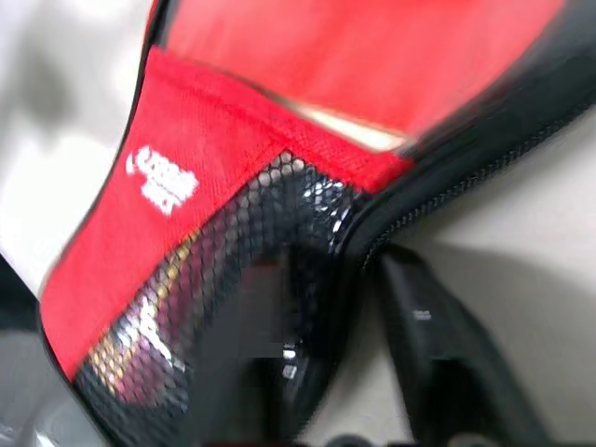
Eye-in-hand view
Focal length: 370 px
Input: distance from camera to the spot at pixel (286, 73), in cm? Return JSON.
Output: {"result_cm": 12.2}
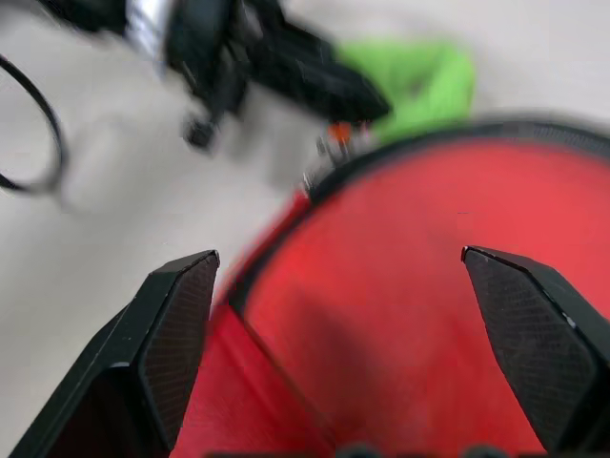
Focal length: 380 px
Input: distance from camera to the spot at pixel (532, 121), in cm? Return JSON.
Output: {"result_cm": 16.6}
